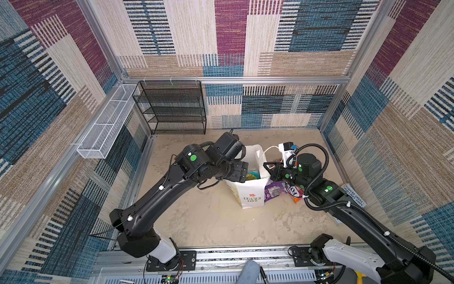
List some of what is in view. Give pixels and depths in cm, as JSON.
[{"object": "black wire shelf rack", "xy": [173, 107], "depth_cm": 113.5}]
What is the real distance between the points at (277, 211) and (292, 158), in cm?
37.6
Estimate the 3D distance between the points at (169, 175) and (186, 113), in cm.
82.7
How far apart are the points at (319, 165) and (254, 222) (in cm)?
45.6
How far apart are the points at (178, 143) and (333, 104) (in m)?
1.007
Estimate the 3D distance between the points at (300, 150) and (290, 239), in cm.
43.0
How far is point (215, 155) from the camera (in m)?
0.453
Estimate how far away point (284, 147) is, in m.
0.663
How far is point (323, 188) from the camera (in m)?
0.537
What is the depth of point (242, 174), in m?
0.567
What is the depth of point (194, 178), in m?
0.408
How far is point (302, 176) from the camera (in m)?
0.575
